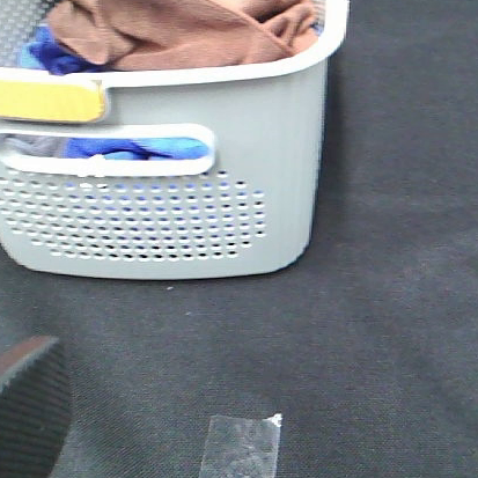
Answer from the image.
Query: how far left or right do the fingers have to go to be in line with the grey basket at (162, 206)
[centimetres]
Result: Left: 8.1cm.
Query: relative position of the towel at (178, 20) wrt fingertips in gripper coords
[centimetres]
Result: Left: 9.0cm / up: 6.3cm / forward: 39.2cm.
Query: After a 10cm push forward along its pointing axis, is the end effector still shy of the grey basket at (162, 206)? True or false?
Result: True.
